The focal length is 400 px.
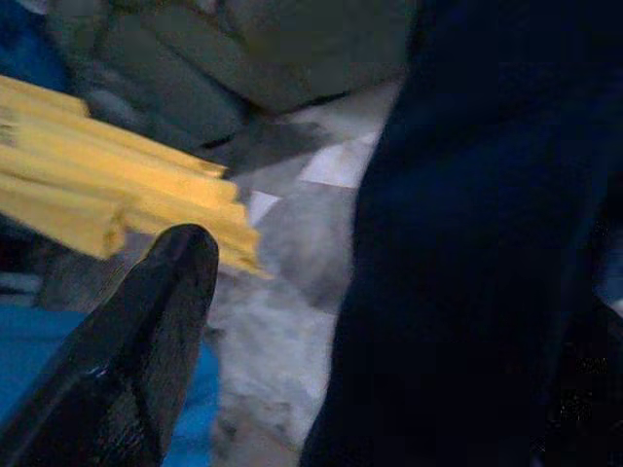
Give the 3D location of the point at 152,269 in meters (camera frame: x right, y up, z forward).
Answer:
(-0.030, -0.007, 0.073)

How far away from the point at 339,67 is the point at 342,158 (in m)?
0.21

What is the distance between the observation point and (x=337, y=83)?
92.3 centimetres

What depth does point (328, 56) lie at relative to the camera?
0.84 meters

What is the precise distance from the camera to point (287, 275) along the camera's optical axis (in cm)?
95.0

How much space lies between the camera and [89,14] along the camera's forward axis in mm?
815

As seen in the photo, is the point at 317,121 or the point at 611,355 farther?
the point at 317,121

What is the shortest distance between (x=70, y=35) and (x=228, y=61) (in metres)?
0.34

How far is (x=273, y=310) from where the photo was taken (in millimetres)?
945

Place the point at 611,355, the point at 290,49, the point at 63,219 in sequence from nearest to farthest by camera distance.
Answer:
1. the point at 611,355
2. the point at 63,219
3. the point at 290,49

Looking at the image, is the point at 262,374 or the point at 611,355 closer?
the point at 611,355

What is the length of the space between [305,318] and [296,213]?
26.3 cm

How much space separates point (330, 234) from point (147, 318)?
2.803 feet

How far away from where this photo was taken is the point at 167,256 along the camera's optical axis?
0.08 m

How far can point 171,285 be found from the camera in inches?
2.83

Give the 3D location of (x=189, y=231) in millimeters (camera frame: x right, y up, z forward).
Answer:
(-28, 0, 88)

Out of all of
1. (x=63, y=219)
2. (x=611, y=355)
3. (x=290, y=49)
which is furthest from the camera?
(x=290, y=49)

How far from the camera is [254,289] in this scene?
0.99 m

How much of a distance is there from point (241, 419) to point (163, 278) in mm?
955

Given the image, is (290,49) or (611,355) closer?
(611,355)

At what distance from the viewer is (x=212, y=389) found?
83.2 centimetres

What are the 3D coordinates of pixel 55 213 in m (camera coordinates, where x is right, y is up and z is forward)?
(-0.335, 0.023, 0.506)

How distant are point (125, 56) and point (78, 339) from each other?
1016mm
